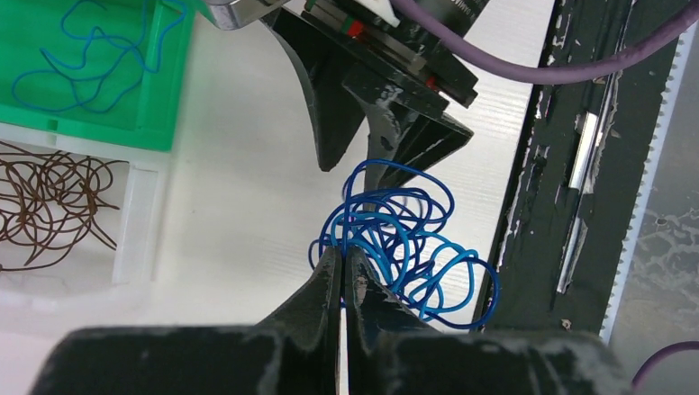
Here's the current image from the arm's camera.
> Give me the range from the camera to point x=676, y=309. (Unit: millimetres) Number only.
374
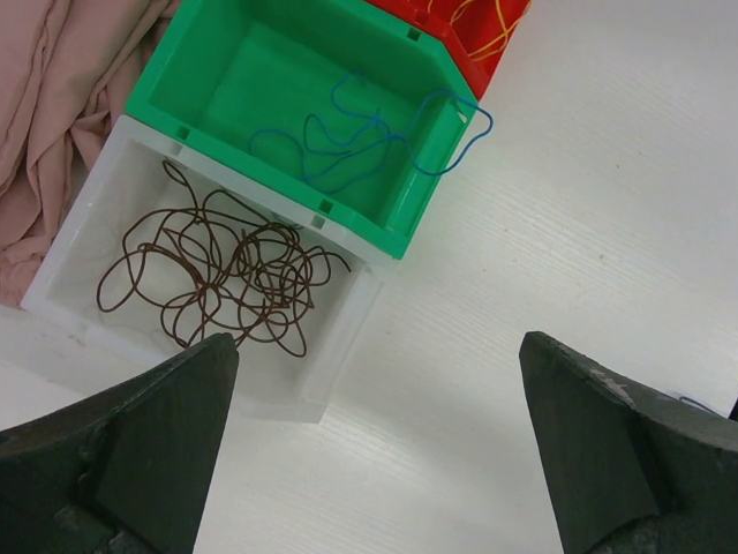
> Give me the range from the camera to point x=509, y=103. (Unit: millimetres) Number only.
368
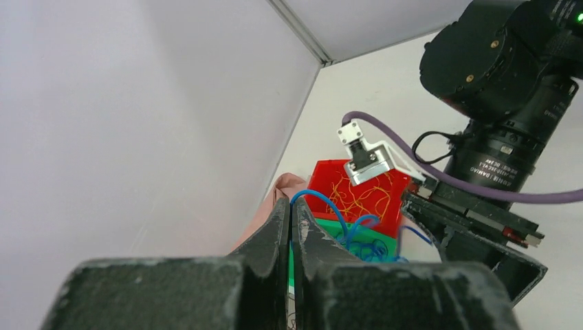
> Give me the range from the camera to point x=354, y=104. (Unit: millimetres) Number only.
744
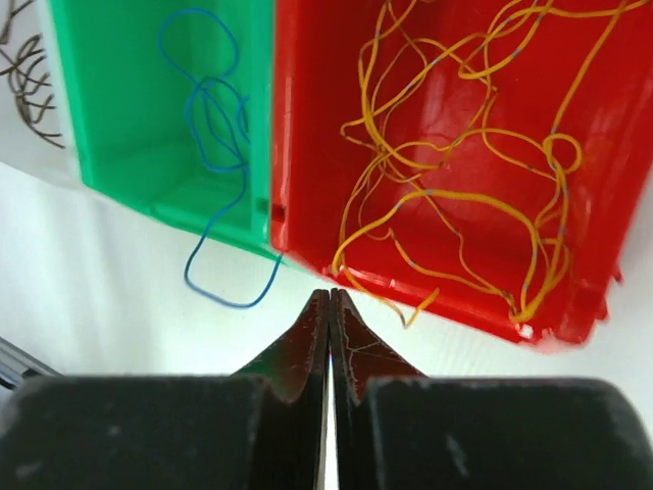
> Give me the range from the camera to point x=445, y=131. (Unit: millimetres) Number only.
207
